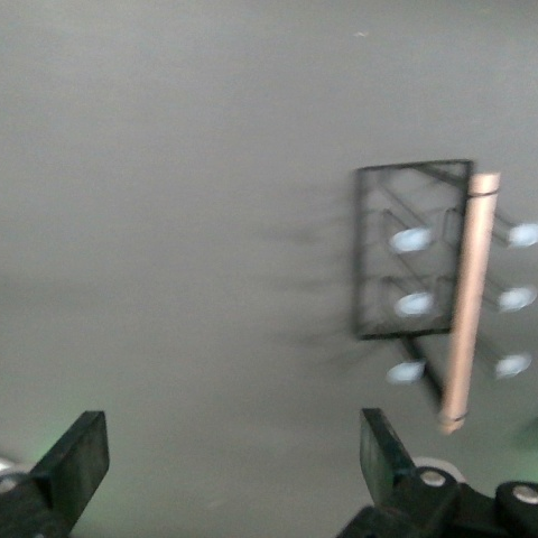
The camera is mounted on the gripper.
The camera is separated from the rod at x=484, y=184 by 33 centimeters.
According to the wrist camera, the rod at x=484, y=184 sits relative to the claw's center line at 12 centimeters up.
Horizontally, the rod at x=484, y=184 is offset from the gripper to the right.
